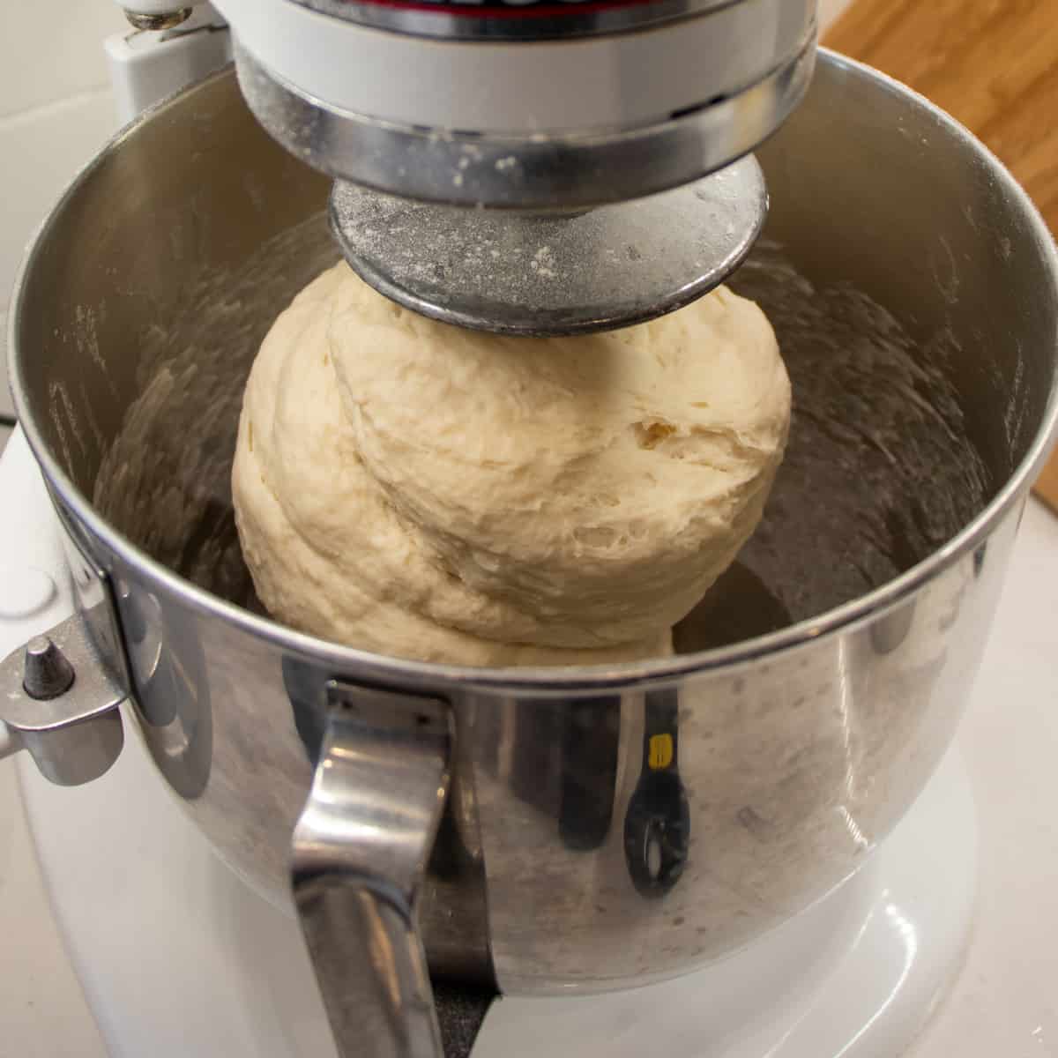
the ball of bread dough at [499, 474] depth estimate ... 42 centimeters.
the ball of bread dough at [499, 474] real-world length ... 13 centimeters.
